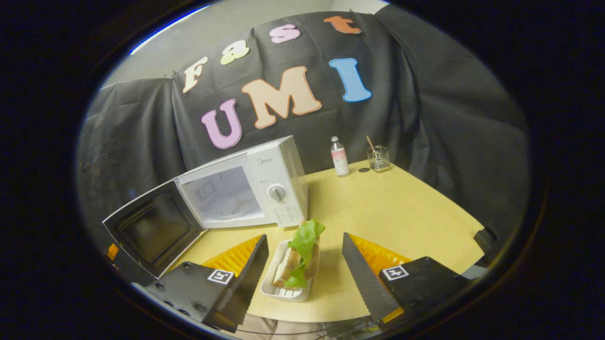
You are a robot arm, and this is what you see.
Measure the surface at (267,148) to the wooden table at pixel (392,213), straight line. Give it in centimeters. Around 35.4 centimeters.
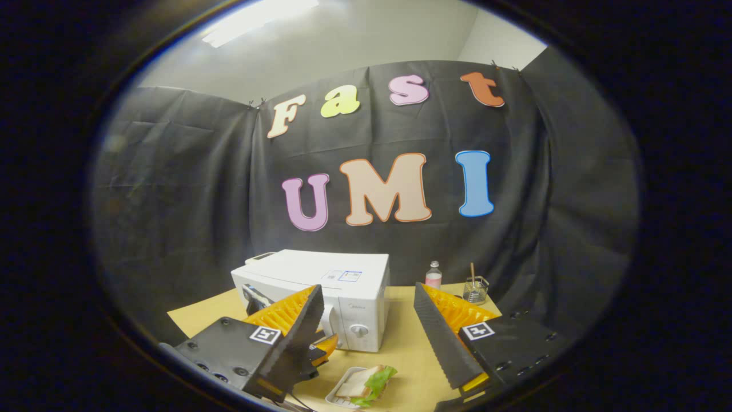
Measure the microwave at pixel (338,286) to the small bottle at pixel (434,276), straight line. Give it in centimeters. Around 38.1 centimeters.
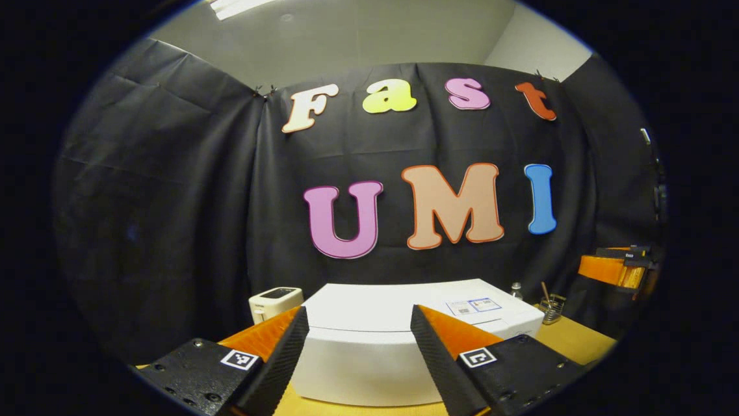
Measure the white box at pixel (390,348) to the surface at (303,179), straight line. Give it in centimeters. Around 74.7 centimeters.
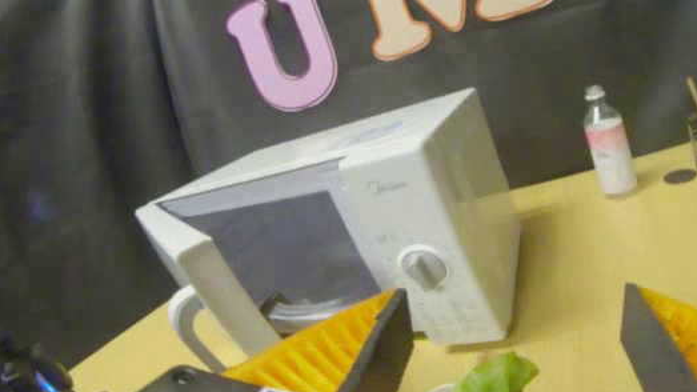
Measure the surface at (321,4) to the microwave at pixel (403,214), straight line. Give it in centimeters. Around 63.2 centimeters.
